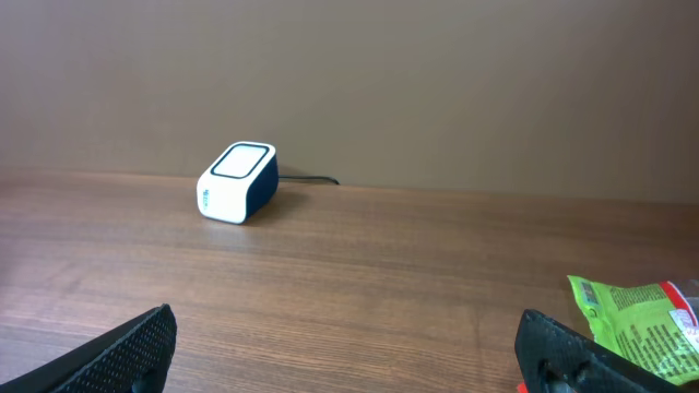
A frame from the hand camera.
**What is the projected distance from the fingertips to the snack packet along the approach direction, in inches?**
7.1

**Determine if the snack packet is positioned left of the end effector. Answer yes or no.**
no

